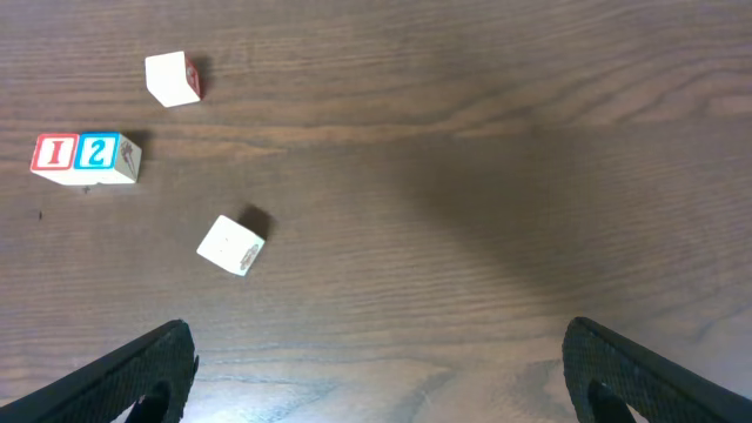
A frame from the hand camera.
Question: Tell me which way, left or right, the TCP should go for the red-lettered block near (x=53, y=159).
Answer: Left

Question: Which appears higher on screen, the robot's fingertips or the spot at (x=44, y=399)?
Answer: The robot's fingertips

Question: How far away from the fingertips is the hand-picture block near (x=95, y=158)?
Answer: 28 centimetres

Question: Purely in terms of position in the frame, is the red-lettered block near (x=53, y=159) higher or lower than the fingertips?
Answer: Higher

